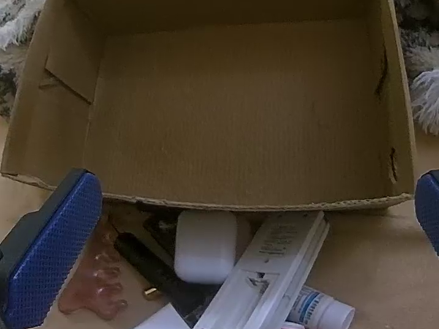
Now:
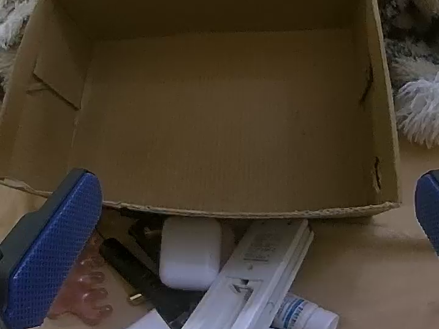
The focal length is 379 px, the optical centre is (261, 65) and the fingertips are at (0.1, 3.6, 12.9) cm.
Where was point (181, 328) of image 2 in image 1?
[196, 322]
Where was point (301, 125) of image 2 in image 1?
[316, 116]
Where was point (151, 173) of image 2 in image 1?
[166, 166]
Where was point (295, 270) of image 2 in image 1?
[311, 263]
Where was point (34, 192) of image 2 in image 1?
[47, 187]
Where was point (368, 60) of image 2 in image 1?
[383, 50]
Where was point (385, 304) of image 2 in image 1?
[401, 297]
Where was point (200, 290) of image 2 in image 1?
[216, 283]
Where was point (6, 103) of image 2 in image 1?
[18, 99]
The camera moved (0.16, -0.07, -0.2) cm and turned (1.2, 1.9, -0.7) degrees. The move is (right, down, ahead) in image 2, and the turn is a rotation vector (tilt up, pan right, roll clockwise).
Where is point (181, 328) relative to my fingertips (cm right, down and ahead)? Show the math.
In image 1: (196, 322)
Lens distortion: too large to triangulate
Depth ≈ 19.6 cm
Right of the camera ≈ -5.1 cm
Down from the camera ≈ 16.8 cm
From the fingertips = (right, down, depth) − fingertips = (-5.1, 16.8, 19.6) − (0.1, 3.6, 12.9) = (-5.2, 13.2, 6.7) cm
Is that point where the fingertips would close? no
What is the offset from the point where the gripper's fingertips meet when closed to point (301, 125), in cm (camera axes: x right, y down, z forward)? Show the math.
In image 1: (316, 116)
Lens distortion: small
With the camera's turn undone = (316, 116) rotated by (-1.2, -1.9, 0.7) degrees = (303, 124)
Disparity in x = 303 − 301 = 2 px, too small to triangulate
Depth ≈ 31.1 cm
Right of the camera = (x − centre x) × depth ÷ focal length = (301 − 261) × 31.1 ÷ 379 = 3.3 cm
Down from the camera = (y − centre y) × depth ÷ focal length = (125 − 65) × 31.1 ÷ 379 = 4.9 cm
From the fingertips = (right, down, depth) − fingertips = (3.3, 4.9, 31.1) − (0.1, 3.6, 12.9) = (3.2, 1.3, 18.2) cm
Is that point where the fingertips would close? no
